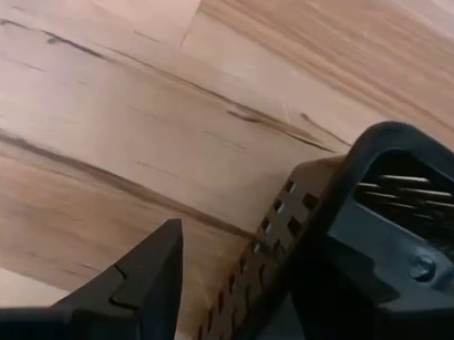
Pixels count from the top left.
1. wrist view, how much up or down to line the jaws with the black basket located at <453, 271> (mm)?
Down by 26 millimeters.
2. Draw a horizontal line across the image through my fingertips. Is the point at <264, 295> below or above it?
Below.
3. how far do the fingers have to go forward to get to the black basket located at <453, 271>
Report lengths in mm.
17 millimeters.
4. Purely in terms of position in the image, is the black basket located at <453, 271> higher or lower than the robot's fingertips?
Lower.
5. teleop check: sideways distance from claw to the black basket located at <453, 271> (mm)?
Right by 83 millimeters.
